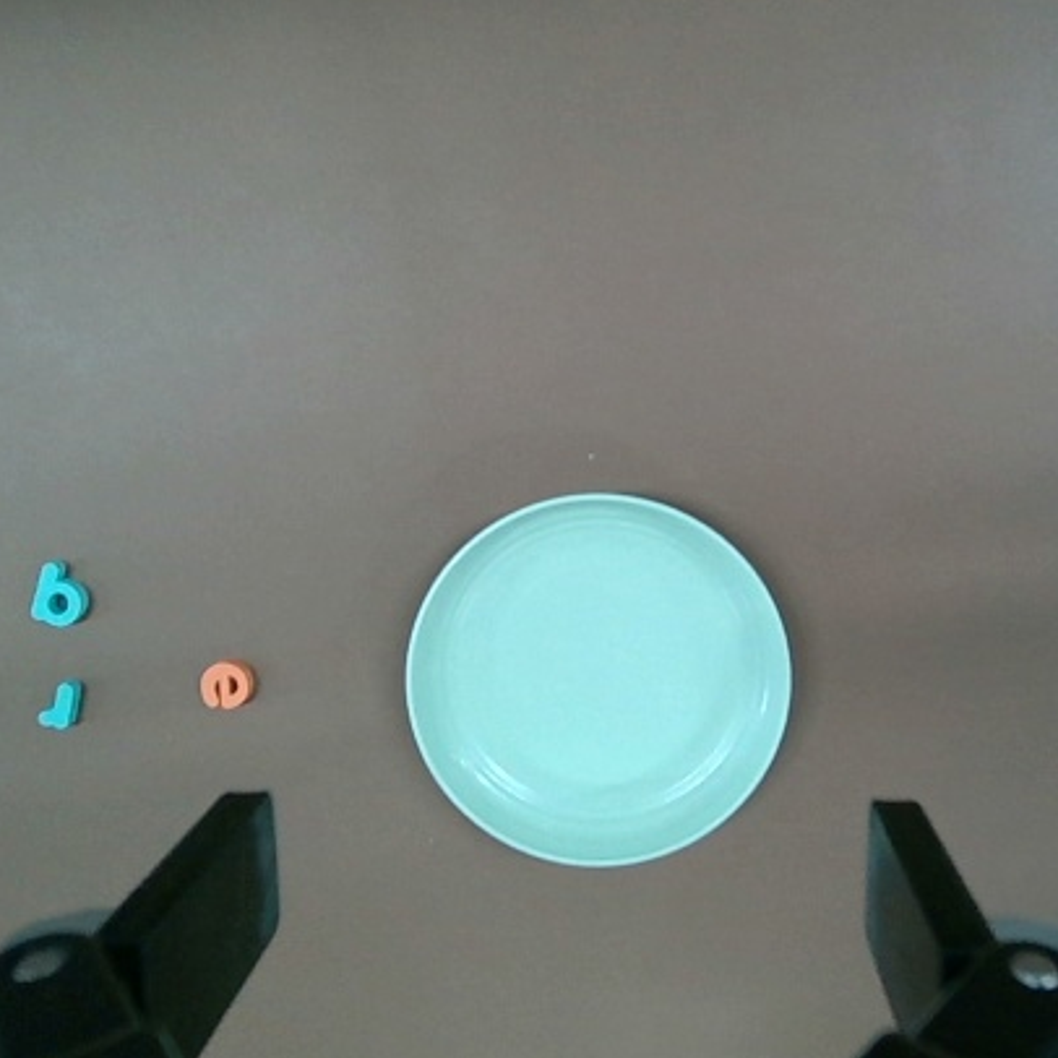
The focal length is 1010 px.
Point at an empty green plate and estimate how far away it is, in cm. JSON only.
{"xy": [603, 684], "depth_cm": 54.2}
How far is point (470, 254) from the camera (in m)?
0.520
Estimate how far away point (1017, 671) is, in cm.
54.6
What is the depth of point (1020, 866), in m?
0.557
